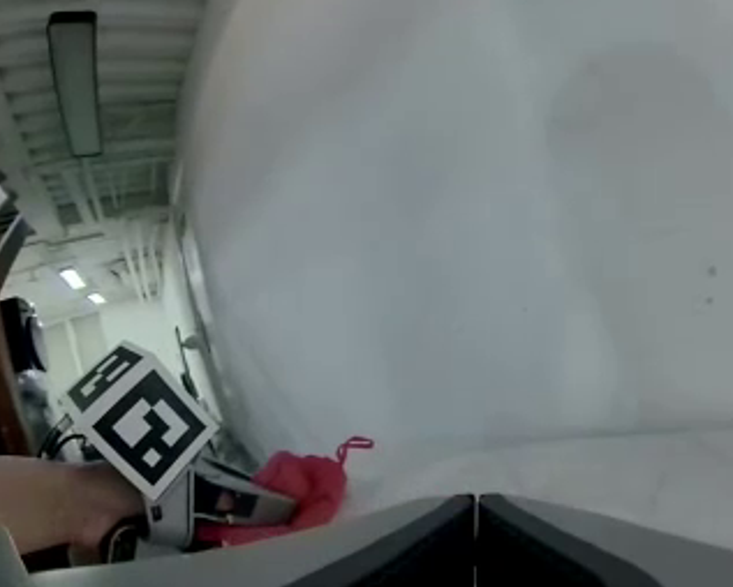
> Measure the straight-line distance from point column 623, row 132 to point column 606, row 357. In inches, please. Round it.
9 inches
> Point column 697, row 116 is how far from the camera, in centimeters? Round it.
18 centimeters
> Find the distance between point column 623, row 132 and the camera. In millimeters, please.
241 millimeters
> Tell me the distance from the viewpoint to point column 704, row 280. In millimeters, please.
202 millimeters
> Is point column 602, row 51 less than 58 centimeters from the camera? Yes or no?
yes
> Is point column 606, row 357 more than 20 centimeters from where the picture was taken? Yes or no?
yes
